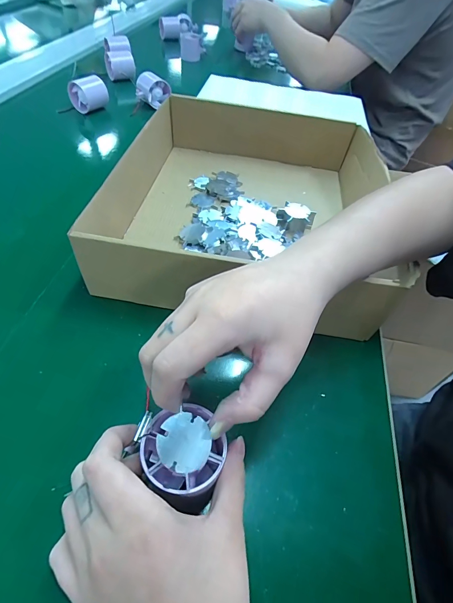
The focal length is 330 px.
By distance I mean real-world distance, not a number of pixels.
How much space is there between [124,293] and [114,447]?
17.4cm

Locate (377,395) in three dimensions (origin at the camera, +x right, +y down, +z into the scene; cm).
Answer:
(13.7, 8.5, 29.6)

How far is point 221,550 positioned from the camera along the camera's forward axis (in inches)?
6.87

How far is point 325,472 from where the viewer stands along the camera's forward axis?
0.823 ft

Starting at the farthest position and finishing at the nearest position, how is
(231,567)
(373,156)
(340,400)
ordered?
(373,156)
(340,400)
(231,567)

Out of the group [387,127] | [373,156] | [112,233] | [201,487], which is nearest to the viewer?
[201,487]

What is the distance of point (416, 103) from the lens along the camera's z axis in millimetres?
856

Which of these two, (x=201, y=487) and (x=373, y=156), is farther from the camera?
(x=373, y=156)

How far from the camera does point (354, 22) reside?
2.310 ft

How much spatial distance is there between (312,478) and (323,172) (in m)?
0.468

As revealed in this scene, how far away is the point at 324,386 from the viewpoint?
29.5 cm

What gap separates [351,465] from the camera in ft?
0.842

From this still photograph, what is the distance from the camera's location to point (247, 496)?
0.235m

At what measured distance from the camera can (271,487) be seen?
24.0 cm

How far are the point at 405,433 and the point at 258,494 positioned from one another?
220mm

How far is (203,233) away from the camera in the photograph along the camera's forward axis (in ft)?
1.300

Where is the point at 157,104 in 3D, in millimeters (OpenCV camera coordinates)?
(-146, -417, 690)

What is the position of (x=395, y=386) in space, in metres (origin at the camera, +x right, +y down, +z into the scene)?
(0.530, 0.266, 1.027)

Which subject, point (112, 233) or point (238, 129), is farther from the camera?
point (238, 129)

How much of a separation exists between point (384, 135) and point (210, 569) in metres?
1.066

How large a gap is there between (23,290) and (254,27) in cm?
92.8

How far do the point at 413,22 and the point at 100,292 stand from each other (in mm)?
874

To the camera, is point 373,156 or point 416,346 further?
point 416,346
